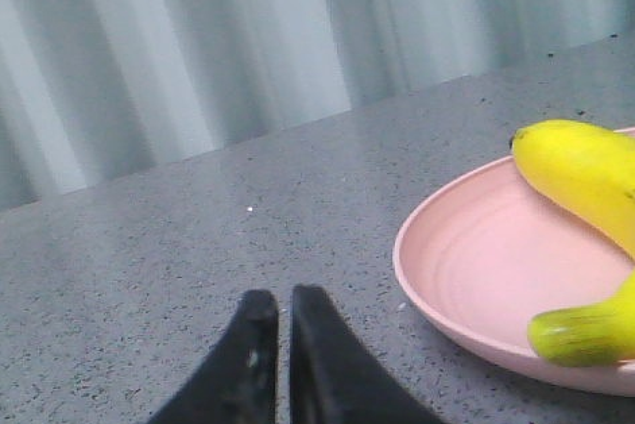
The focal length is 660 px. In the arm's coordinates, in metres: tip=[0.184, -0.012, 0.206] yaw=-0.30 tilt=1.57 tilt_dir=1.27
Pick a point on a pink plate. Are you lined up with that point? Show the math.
Pink plate: pixel (481, 272)
Going straight down, the gripper lands: below the picture
Error right in the picture ≈ 0.080 m
Error up in the picture ≈ 0.185 m
Picture right, in the arm's axes = (cos(yaw), sin(yaw)) = (cos(-0.30), sin(-0.30)) = (0.955, -0.296)
Picture up, in the arm's axes = (-sin(yaw), cos(yaw)) = (0.296, 0.955)
Move = error right · picture right + error up · picture up = 0.080 · (0.955, -0.296) + 0.185 · (0.296, 0.955) = (0.131, 0.153) m
Target = tip + move = (0.184, -0.012) + (0.131, 0.153) = (0.315, 0.141) m
Distance to move = √(0.131² + 0.153²) = 0.201 m
Lined up (within 0.02 m)? 0.201 ≥ 0.02, so no
